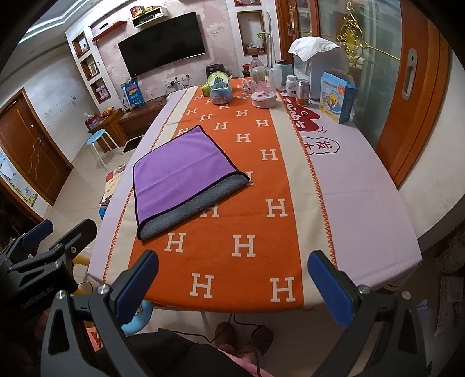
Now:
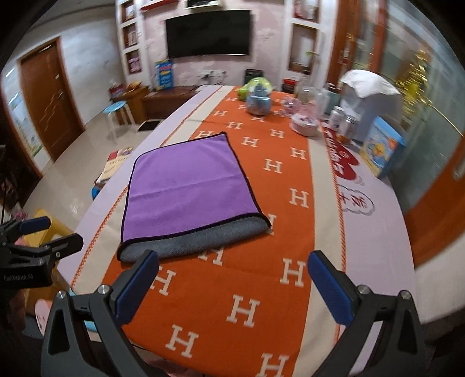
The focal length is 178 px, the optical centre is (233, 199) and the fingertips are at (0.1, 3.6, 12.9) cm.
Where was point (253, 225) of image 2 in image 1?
[235, 181]
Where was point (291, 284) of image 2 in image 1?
[277, 216]
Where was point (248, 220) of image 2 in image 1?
[231, 179]
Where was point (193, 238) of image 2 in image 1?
[192, 203]
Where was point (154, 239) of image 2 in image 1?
[163, 213]
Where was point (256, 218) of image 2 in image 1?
[236, 175]
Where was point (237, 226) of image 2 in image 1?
[223, 185]
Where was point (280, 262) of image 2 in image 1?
[263, 202]
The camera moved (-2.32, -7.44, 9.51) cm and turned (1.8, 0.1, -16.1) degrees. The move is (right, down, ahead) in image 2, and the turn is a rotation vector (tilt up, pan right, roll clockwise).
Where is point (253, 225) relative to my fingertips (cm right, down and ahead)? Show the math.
Match in image 1: (235, 181)
Lens distortion: small
Without the rotation = (235, 181) rotated by (-1.8, -0.1, 16.1) degrees = (239, 188)
Disparity in y = 188 - 225 = -37 px
Pixels from centre = 188 - 199 = -11 px
Depth = (focal length × move down - pixels from centre × move ahead) / disparity = (178 × (-7.44) - (-11) × 9.51) / (-37) = (-1324.32 - (-104.61)) / (-37) = -1219.71 / (-37) = 33.0 cm
Right of the camera ≈ 3.9 cm
Down from the camera ≈ 4.8 cm
From the fingertips = (right, down, depth) - fingertips = (3.9, 4.8, 33.0) - (0.1, 3.6, 12.9) = (3.8, 1.2, 20.1) cm
Would the fingertips close on that exact spot? no
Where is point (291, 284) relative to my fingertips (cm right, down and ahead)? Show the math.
Match in image 1: (277, 216)
Lens distortion: too large to triangulate
Depth ≈ 27.0 cm
Right of the camera ≈ 10.1 cm
Down from the camera ≈ 14.7 cm
From the fingertips = (right, down, depth) - fingertips = (10.1, 14.7, 27.0) - (0.1, 3.6, 12.9) = (10.0, 11.1, 14.1) cm
Would the fingertips close on that exact spot? no
